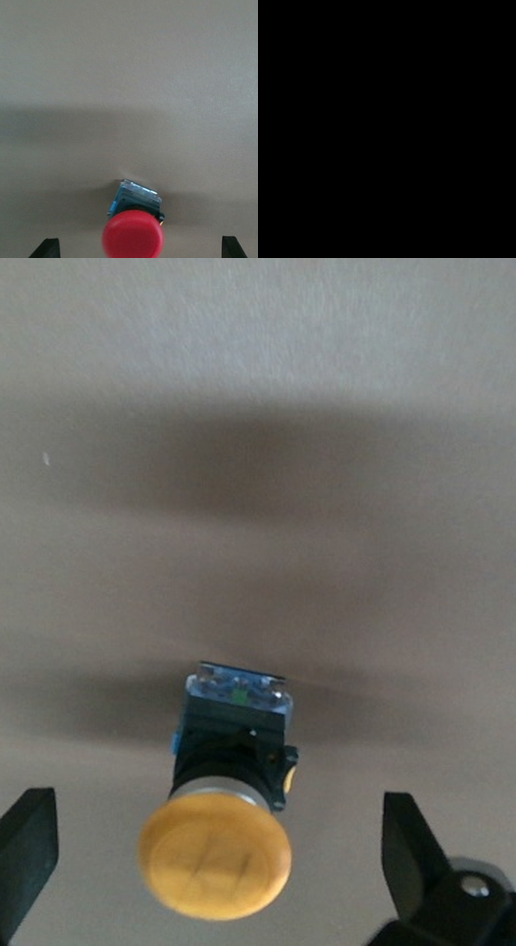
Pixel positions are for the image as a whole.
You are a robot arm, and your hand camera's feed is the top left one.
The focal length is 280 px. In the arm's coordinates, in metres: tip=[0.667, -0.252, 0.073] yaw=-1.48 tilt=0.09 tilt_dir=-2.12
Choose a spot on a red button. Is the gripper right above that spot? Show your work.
Red button: at (133, 238)
Where the gripper would land: (142, 236)
Offset right in the picture ≈ -0.005 m
Offset up in the picture ≈ -0.002 m
Picture right, in the arm's axes = (cos(yaw), sin(yaw)) = (cos(-1.48), sin(-1.48)) = (0.091, -0.996)
Picture up, in the arm's axes = (-sin(yaw), cos(yaw)) = (0.996, 0.091)
Move = offset right * picture right + offset up * picture up = -0.005 * (0.091, -0.996) + (-0.002) * (0.996, 0.091) = (-0.002, 0.005) m
Goal = tip + move = (0.667, -0.252) + (-0.002, 0.005) = (0.665, -0.247) m
Distance to move = sqrt((-0.002)^2 + 0.005^2) = 0.005 m
Lined up (within 0.02 m)? 0.005 < 0.02, so yes
